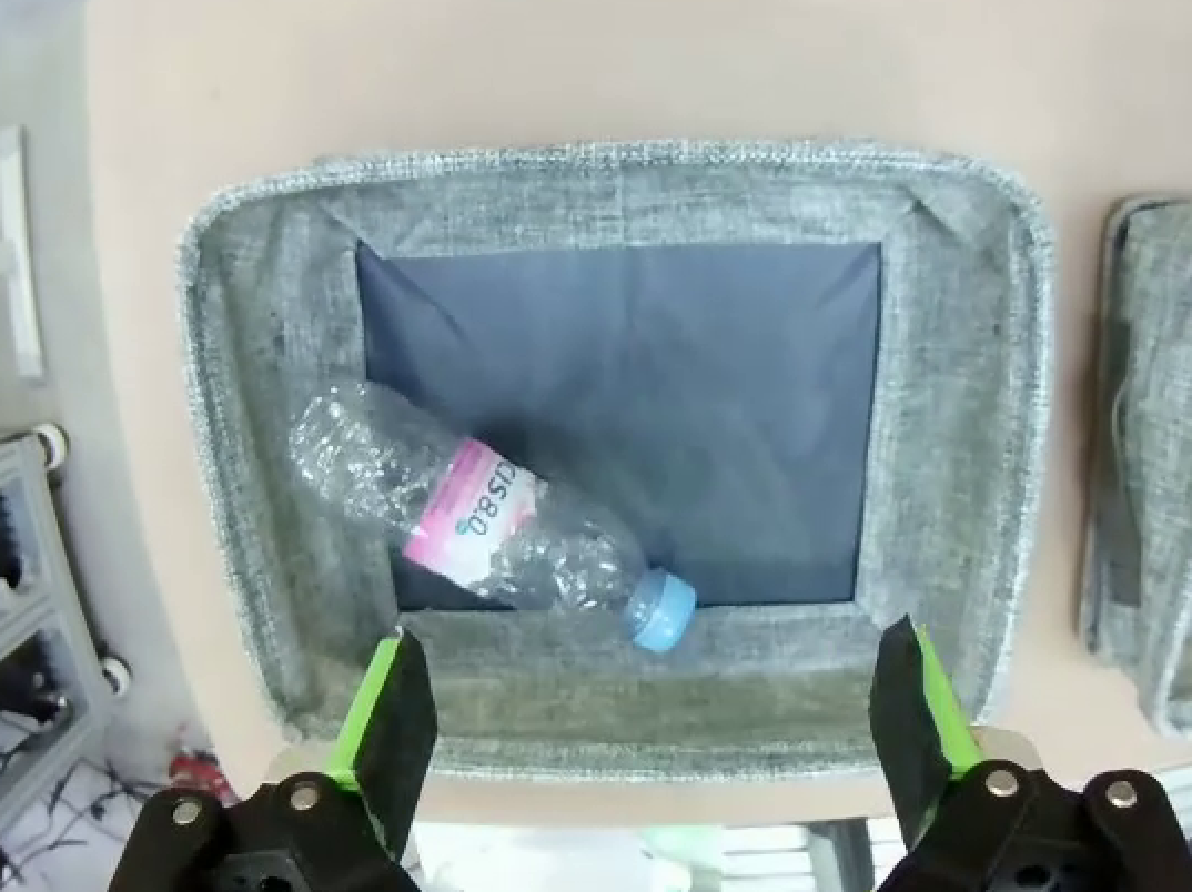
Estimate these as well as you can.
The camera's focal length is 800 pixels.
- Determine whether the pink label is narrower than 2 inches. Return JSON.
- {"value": true}
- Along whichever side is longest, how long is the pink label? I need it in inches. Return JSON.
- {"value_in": 1.9}
